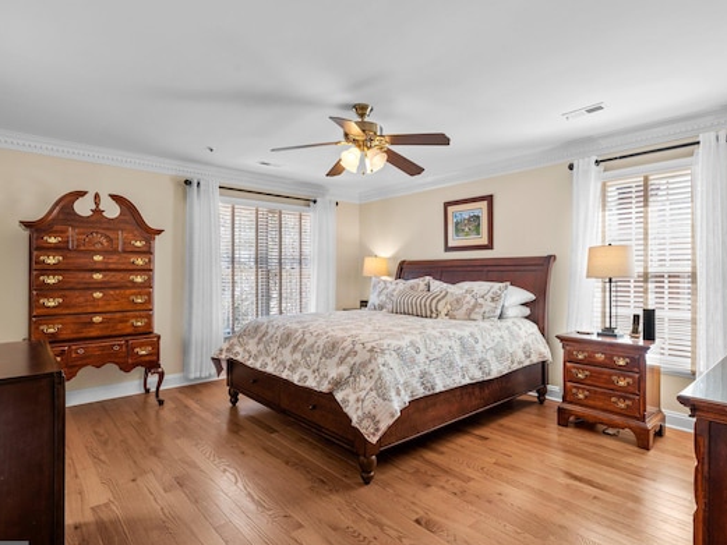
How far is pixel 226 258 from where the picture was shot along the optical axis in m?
5.26

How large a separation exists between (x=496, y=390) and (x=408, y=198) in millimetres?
2973

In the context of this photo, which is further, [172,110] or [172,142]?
[172,142]

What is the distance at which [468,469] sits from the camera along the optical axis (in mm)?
2752

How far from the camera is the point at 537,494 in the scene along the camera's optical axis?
2.42 m

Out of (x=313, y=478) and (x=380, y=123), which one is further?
(x=380, y=123)

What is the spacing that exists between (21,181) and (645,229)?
546 cm

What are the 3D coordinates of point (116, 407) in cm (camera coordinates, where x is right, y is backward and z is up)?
(-227, -405, -125)

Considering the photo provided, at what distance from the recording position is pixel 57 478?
1.57 metres

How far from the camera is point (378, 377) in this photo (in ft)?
8.63

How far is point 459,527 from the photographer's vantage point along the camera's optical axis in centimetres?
212

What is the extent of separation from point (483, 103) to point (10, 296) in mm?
4292

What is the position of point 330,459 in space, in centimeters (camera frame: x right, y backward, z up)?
(-22, -293, -127)

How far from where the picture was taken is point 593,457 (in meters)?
2.89

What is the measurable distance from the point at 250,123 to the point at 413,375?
2356mm

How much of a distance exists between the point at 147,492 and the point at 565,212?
4.00 meters

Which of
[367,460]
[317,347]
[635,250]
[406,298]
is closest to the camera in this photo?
[367,460]

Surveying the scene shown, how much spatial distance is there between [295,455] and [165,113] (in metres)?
2.70

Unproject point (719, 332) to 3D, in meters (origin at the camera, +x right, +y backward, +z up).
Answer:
(2.61, -3.06, -0.44)

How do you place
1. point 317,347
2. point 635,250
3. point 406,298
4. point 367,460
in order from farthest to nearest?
1. point 406,298
2. point 635,250
3. point 317,347
4. point 367,460

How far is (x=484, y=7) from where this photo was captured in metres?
1.96

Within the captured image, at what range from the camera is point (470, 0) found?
1908 millimetres

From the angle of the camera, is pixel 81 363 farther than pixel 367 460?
Yes
